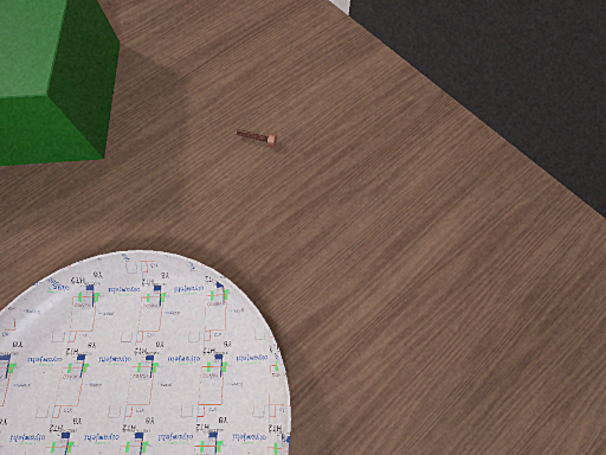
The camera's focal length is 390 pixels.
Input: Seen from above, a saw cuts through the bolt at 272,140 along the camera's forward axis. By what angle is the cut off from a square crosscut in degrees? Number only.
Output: 16
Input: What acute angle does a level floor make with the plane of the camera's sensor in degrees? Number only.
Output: 22
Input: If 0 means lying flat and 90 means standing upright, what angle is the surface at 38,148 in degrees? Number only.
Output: 90
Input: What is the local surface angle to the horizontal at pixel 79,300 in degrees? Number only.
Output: 21
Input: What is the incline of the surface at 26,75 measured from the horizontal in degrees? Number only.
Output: 0
